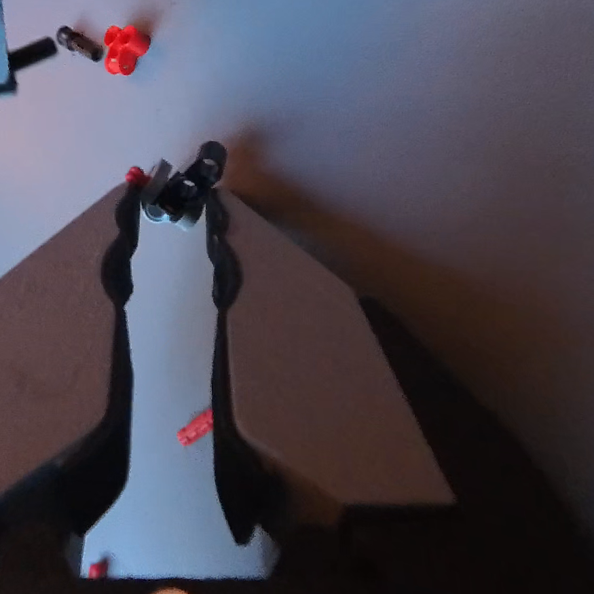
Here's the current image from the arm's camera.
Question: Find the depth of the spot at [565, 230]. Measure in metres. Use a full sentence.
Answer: The camera sees the spot at [565, 230] at a depth of 0.115 m.

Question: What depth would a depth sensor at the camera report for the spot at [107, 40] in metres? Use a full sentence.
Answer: The distance from the camera to the spot at [107, 40] is 0.171 m.

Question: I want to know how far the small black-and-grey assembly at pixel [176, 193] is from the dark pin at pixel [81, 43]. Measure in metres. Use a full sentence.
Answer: Between the small black-and-grey assembly at pixel [176, 193] and the dark pin at pixel [81, 43], the distance is 0.094 m.

